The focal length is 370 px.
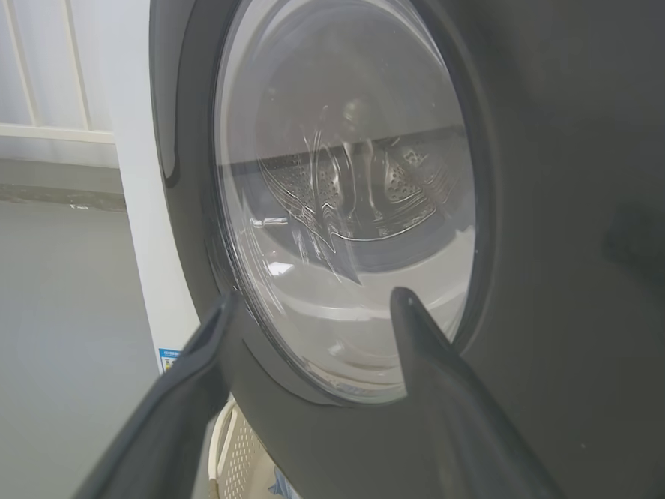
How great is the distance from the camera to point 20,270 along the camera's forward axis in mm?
890

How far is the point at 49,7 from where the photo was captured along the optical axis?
1000mm

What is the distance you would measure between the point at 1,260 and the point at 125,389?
59.1cm

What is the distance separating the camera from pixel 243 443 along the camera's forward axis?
1.677 ft

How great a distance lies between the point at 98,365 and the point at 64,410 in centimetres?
9.9

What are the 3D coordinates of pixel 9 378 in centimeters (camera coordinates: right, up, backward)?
(-56.2, -22.5, -63.3)

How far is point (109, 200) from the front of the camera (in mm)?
1194

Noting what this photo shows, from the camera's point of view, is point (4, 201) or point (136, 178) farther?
point (4, 201)

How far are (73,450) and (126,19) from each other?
58.6cm

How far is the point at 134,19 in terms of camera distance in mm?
350

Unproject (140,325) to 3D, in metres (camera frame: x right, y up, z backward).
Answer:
(-0.395, -0.156, -0.771)

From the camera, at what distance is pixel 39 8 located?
0.999 m

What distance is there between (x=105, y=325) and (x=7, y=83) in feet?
3.054

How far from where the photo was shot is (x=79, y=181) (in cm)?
123.4

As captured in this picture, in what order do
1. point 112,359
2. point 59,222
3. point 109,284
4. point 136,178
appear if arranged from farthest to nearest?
1. point 59,222
2. point 109,284
3. point 112,359
4. point 136,178

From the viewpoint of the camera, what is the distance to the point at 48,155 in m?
1.285

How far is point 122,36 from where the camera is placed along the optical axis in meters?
0.358

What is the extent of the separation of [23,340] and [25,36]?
0.925 metres

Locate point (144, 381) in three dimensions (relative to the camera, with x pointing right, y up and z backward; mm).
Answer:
(-329, -231, -656)

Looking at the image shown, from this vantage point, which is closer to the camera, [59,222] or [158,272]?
[158,272]

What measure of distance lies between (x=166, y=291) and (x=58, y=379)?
336 mm

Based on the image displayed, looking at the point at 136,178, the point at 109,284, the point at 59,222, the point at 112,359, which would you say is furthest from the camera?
the point at 59,222
